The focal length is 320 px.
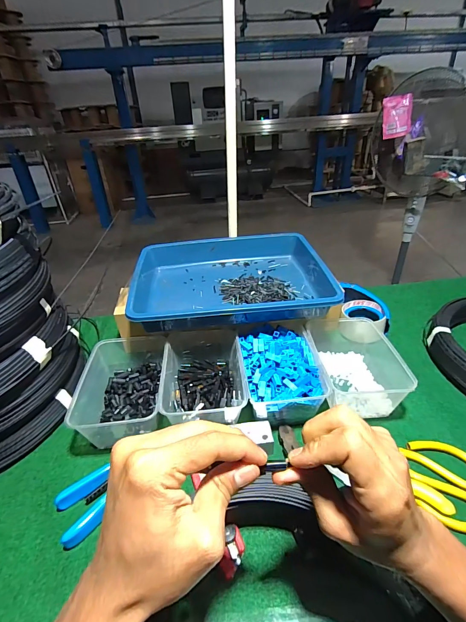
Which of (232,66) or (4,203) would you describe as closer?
(4,203)

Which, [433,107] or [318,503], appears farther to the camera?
[433,107]

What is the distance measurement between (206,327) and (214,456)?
14.27 inches

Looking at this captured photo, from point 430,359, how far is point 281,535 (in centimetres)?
39.8

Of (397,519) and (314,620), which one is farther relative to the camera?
(314,620)

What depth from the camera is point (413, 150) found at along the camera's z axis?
2.166 ft

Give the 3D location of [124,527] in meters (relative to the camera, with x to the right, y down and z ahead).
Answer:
(-0.059, 0.117, 0.171)

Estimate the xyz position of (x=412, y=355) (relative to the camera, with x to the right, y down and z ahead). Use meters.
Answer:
(0.323, 0.079, 0.567)

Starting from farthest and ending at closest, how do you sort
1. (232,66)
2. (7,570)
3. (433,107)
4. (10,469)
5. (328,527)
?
1. (433,107)
2. (232,66)
3. (10,469)
4. (7,570)
5. (328,527)

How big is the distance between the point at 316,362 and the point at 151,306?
0.988 ft

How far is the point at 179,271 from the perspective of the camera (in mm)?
683

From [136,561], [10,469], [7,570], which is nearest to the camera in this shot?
[136,561]

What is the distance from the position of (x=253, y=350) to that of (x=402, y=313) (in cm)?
36.8

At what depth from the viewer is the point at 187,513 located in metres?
0.180

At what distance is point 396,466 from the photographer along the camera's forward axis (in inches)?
7.88

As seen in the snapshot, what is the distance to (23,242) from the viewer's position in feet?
1.322

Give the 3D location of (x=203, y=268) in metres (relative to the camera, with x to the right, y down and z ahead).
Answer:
(-0.064, -0.091, 0.685)

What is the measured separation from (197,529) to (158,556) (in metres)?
0.023

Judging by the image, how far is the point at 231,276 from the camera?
2.120 feet

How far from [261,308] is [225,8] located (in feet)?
1.549

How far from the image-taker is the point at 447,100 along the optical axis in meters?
1.082

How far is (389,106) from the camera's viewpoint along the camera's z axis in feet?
3.661

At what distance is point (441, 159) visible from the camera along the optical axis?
67.3 cm
